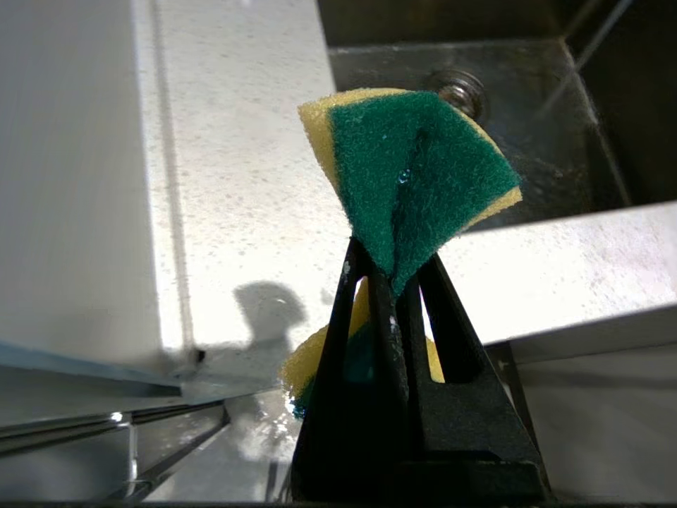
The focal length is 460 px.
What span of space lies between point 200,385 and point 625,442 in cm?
84.5

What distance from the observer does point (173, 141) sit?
376 millimetres

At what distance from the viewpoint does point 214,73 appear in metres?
0.399

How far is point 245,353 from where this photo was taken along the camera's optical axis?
34.2cm

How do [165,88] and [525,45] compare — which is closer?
[165,88]

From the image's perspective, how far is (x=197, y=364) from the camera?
33.5 cm

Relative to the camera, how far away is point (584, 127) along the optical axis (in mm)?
771

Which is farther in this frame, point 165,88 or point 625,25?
point 625,25

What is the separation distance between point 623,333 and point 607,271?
47.5 centimetres

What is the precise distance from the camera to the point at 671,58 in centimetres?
64.1

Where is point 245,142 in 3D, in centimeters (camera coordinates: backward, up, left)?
(-38.6, 9.3, 7.7)

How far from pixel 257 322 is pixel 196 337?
1.79 inches

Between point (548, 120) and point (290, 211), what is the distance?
0.583 metres

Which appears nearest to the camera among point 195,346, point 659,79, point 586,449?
point 195,346

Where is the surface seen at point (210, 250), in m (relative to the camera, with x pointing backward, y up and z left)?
(-0.357, 0.003, 0.099)

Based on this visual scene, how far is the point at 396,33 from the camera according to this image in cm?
73.0

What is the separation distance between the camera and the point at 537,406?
3.613 ft

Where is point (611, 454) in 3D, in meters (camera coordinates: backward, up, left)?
(-0.870, -0.391, -0.530)

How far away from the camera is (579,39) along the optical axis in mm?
787

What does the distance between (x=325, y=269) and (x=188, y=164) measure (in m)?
0.139

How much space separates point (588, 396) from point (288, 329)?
824 mm

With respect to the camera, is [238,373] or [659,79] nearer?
[238,373]

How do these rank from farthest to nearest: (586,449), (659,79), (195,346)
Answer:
1. (586,449)
2. (659,79)
3. (195,346)
